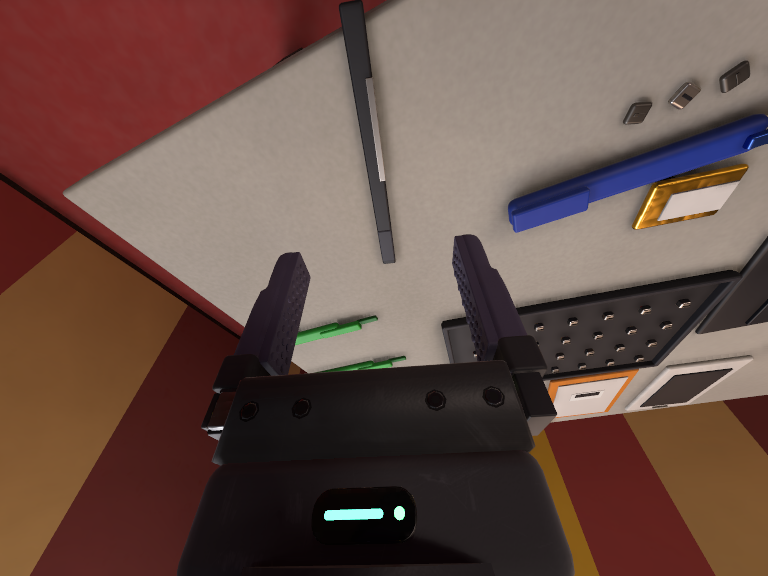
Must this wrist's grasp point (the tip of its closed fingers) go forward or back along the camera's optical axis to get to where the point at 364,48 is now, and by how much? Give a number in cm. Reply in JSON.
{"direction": "forward", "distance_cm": 4.0}

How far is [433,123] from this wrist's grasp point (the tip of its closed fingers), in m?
0.138

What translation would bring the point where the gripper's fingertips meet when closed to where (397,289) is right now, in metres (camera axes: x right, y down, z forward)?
(0.019, 0.016, 0.211)

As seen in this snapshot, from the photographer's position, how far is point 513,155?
224mm

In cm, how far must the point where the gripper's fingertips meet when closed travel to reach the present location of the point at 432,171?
13.9

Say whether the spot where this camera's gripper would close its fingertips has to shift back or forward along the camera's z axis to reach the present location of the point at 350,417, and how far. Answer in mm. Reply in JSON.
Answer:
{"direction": "back", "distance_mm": 66}

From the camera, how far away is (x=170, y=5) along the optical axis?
26.46 inches

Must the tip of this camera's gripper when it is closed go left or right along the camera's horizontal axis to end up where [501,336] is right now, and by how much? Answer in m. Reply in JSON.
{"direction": "right", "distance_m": 0.038}

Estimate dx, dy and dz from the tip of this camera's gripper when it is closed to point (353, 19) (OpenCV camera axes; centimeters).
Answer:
(-1.5, -14.0, 3.0)

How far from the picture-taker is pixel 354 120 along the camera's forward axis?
0.667 feet

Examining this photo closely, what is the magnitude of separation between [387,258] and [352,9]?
0.614 feet

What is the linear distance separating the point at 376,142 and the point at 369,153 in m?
0.011

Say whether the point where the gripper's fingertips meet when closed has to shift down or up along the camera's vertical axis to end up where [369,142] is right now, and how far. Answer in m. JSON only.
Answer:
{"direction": "up", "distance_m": 0.095}

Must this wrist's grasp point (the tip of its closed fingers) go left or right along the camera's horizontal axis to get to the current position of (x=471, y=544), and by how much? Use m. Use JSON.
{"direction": "right", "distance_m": 0.017}

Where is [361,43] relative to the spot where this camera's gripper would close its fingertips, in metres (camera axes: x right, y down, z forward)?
(-0.011, -0.133, 0.038)

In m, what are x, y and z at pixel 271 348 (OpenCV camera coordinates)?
(-0.037, 0.020, 0.092)

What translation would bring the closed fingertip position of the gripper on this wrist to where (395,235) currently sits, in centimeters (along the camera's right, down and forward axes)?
(1.4, -3.9, 15.1)

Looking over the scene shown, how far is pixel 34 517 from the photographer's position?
31.80 inches

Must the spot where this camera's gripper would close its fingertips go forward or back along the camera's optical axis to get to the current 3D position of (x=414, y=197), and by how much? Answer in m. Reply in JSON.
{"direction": "forward", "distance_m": 0.120}
